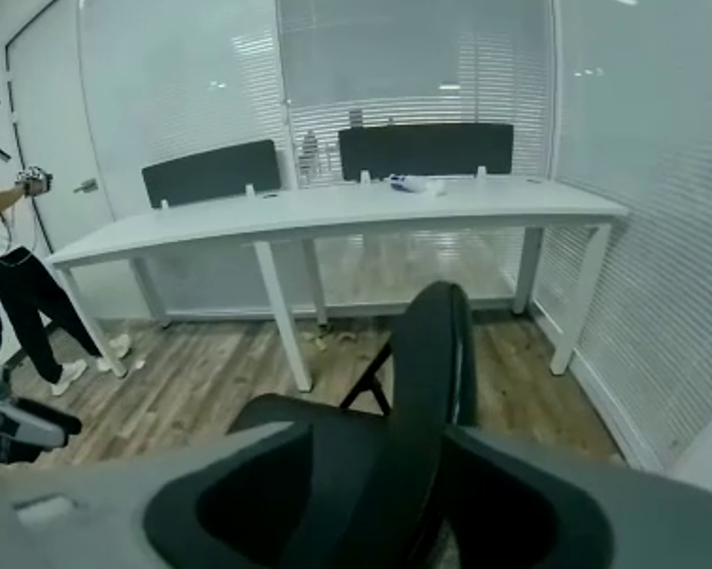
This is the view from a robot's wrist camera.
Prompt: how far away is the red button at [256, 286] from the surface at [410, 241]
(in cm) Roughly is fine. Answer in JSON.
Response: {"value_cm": null}

